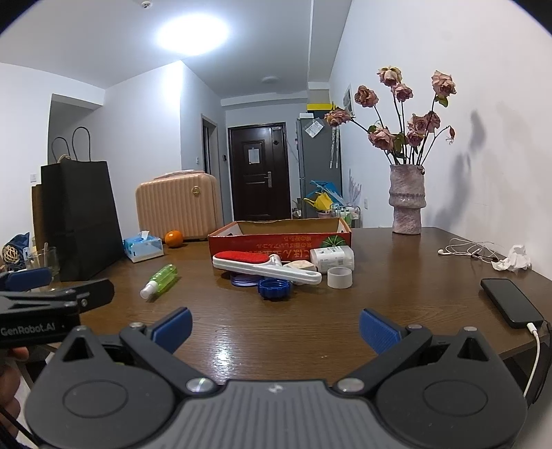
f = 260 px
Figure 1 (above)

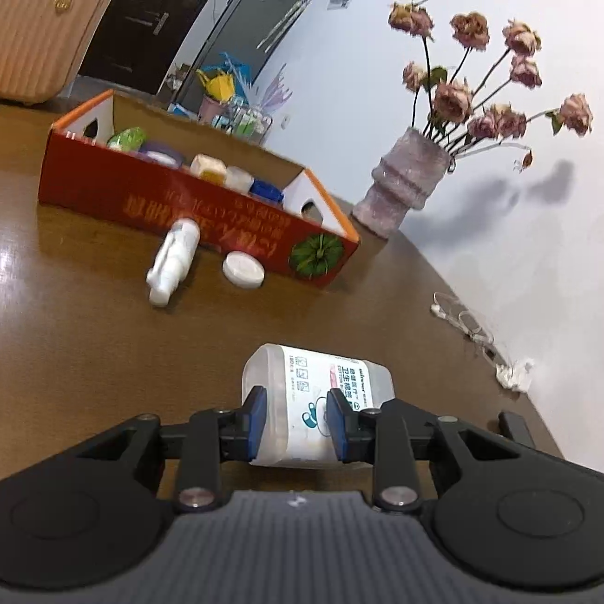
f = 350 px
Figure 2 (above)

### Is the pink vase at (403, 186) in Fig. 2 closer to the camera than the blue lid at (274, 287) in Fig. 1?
No

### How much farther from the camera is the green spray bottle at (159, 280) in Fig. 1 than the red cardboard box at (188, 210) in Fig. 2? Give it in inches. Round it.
7 inches

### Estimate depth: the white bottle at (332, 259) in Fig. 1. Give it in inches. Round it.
19 inches

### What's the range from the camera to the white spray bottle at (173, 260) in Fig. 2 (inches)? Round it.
10 inches

